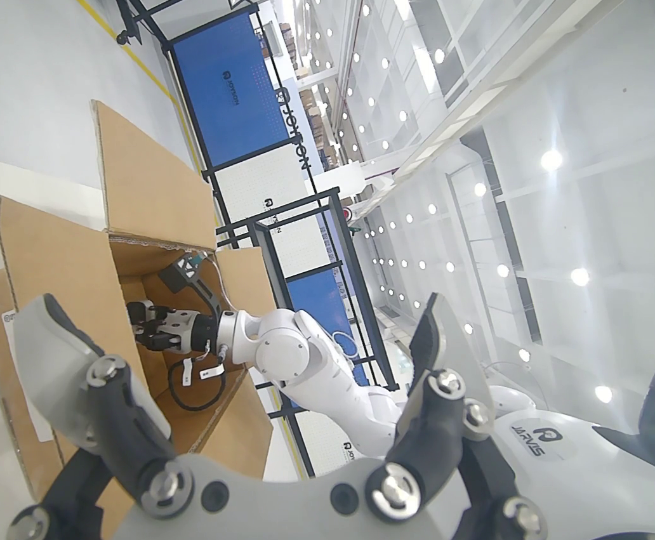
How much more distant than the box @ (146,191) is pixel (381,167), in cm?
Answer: 544
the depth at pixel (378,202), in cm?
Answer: 695
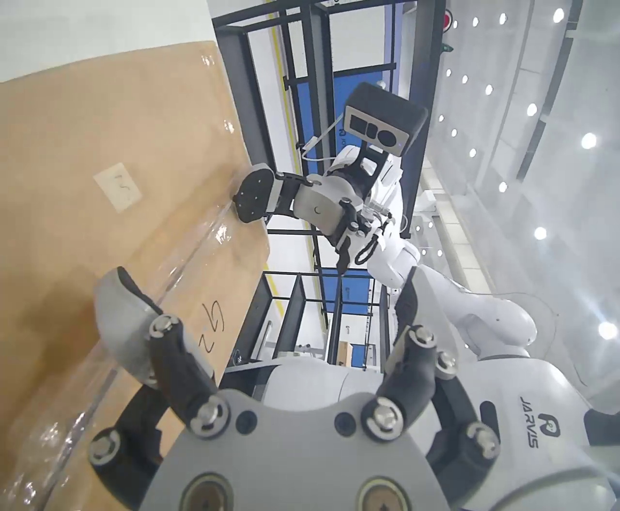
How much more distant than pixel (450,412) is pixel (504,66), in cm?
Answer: 339
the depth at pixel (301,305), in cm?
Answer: 182
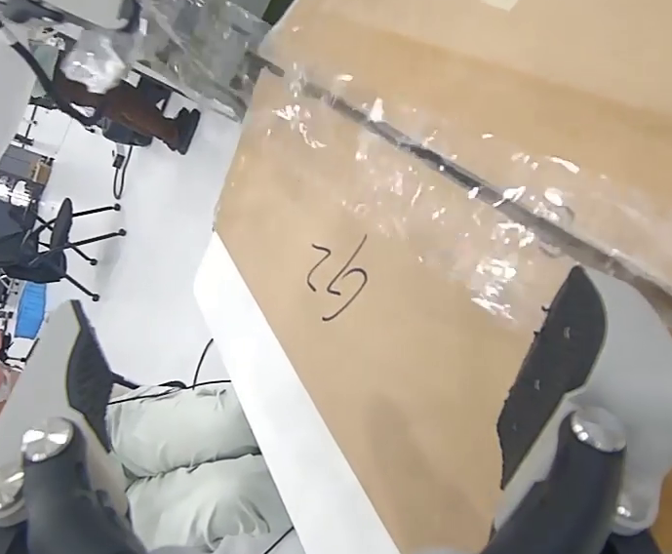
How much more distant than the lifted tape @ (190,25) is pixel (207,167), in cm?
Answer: 221
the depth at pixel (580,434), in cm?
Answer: 7
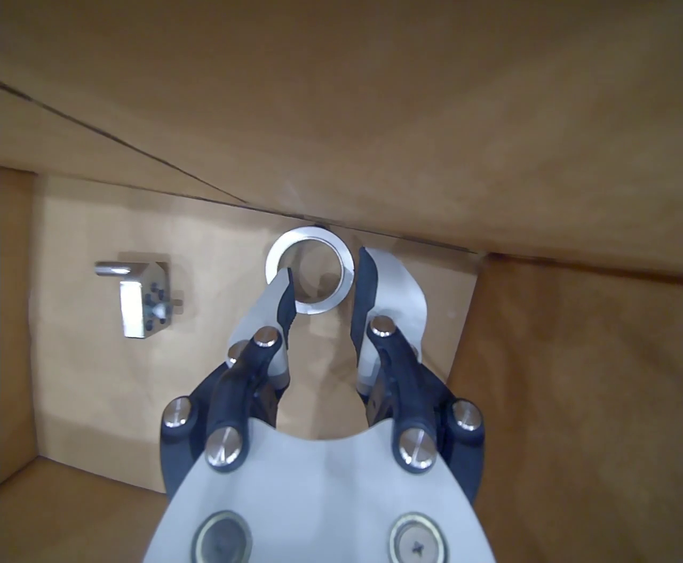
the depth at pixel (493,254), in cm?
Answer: 14
